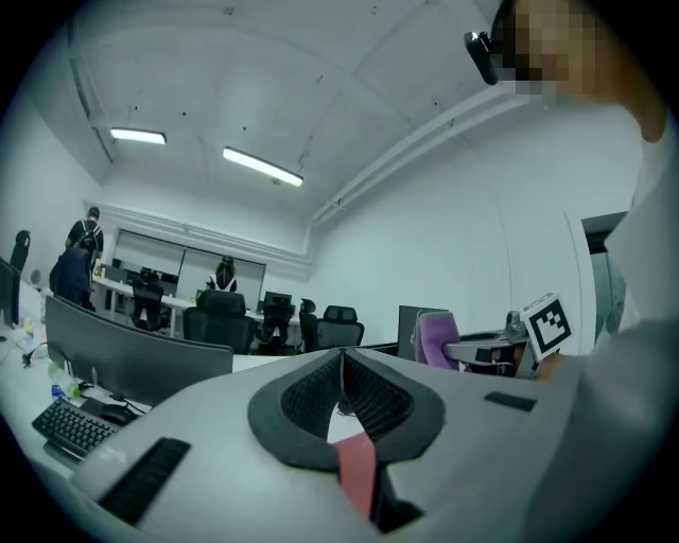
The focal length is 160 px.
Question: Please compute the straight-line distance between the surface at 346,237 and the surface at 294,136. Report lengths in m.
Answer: 1.84 metres

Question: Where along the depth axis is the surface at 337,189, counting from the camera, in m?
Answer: 2.83 metres

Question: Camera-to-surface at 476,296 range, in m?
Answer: 1.02 metres

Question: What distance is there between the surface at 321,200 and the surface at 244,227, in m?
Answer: 1.71 metres

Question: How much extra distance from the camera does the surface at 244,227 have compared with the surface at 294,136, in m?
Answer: 0.99 metres

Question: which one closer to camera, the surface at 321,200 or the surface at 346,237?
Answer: the surface at 346,237

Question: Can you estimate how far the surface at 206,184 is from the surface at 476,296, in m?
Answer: 4.58 metres

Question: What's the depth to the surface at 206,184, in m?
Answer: 2.51 metres

